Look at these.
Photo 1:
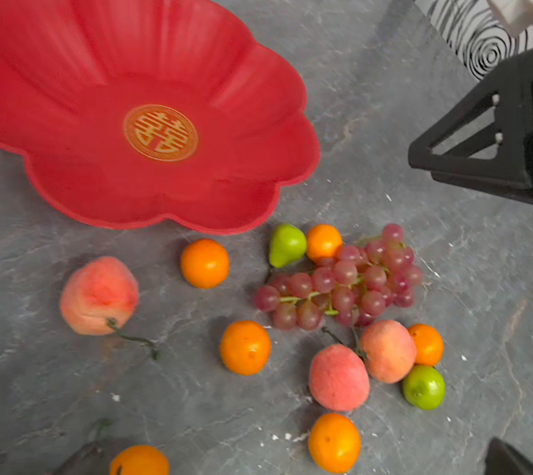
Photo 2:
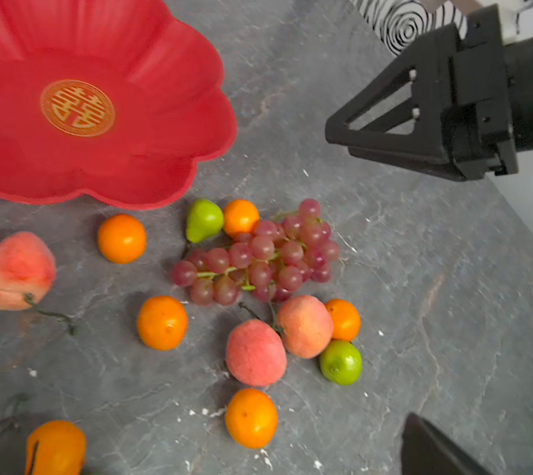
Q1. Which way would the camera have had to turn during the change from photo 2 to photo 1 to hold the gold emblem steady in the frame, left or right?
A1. Right.

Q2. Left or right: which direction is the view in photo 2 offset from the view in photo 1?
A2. Right.

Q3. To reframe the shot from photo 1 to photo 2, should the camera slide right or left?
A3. Right.

